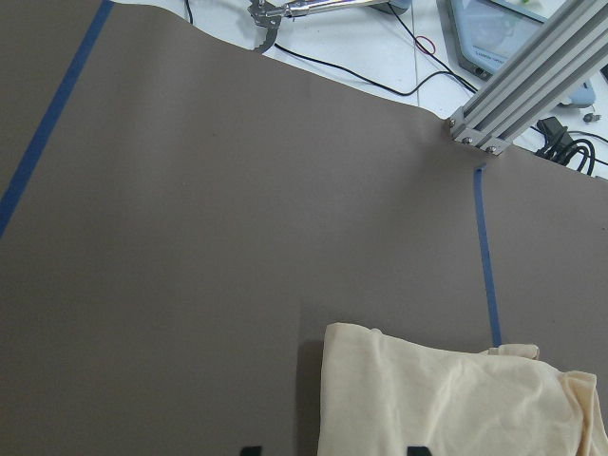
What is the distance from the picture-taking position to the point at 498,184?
0.49 m

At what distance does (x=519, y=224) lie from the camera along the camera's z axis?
0.47 metres

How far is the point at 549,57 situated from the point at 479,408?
30.8 centimetres

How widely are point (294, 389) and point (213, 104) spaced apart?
25.0 cm

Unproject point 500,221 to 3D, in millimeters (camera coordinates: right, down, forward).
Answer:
(205, -9, 462)

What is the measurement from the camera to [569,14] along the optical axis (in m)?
0.36

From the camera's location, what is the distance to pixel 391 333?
0.36 meters

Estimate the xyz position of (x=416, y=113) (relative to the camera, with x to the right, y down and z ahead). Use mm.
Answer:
(124, -129, 488)

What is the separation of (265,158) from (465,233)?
210 mm

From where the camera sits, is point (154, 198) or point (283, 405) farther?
point (154, 198)

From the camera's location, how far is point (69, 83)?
1.150ft

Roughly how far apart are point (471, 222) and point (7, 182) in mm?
400

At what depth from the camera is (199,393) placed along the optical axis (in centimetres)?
28.5

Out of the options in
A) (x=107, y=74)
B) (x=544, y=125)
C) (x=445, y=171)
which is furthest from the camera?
(x=544, y=125)

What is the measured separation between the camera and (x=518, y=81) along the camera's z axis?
0.41m

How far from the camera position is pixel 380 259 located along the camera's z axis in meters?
0.39

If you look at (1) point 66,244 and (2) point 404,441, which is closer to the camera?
(1) point 66,244

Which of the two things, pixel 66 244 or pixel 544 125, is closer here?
pixel 66 244

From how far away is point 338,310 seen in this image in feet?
1.14

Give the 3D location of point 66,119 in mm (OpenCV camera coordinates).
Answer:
(-181, -85, 336)

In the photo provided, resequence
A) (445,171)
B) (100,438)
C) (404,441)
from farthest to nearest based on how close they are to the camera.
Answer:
(445,171), (404,441), (100,438)

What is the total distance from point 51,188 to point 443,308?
0.32 metres

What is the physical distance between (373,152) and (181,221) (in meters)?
0.21
